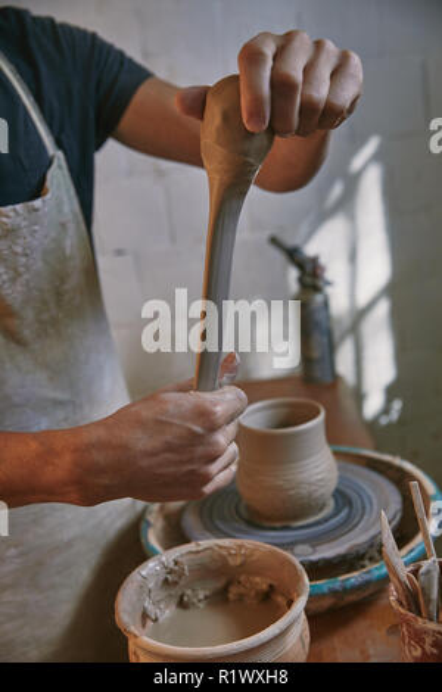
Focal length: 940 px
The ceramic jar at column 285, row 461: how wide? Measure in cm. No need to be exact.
About 10cm.

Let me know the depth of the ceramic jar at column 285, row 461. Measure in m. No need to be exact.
About 0.98m.

